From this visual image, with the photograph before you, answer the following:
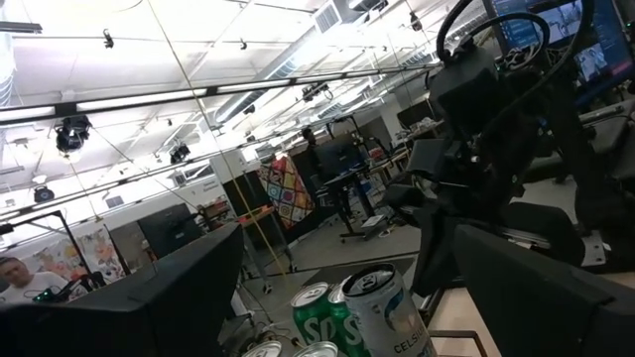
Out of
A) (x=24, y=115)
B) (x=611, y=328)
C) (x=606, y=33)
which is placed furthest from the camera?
(x=24, y=115)

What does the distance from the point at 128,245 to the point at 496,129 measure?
4.855 m

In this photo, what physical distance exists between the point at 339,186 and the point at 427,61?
2761 millimetres

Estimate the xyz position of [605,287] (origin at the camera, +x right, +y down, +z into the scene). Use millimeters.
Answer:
(57, 21, 64)

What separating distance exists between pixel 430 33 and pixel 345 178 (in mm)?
2895

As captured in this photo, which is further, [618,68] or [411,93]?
[411,93]

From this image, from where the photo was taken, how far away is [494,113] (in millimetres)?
292

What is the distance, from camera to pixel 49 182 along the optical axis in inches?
171.48

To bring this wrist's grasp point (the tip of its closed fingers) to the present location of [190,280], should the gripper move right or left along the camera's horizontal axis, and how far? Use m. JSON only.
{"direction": "left", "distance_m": 0.039}

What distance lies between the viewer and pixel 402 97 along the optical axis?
5446 millimetres

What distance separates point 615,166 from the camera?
2.884 ft

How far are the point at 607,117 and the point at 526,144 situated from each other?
1157 millimetres

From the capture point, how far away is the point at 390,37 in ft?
17.215

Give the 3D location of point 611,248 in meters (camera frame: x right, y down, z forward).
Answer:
(0.548, 0.126, 0.598)

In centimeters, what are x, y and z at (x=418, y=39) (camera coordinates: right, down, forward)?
(162.1, -235.7, 529.3)

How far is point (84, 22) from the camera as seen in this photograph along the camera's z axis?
2.638m

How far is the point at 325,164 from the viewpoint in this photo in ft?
14.482

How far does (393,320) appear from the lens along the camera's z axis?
280mm

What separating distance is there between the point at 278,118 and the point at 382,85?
6.039 ft

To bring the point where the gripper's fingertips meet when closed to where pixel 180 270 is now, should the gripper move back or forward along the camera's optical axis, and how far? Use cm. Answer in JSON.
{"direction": "back", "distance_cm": 3.9}

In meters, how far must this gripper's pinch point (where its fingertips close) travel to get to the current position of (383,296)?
0.192

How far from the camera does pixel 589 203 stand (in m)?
0.579

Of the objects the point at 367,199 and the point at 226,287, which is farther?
the point at 367,199

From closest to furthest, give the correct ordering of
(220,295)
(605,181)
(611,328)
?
(611,328)
(220,295)
(605,181)

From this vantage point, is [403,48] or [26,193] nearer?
[26,193]

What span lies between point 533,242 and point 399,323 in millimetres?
128

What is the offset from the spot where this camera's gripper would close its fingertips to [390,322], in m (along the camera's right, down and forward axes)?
(0.051, 0.104, 0.170)
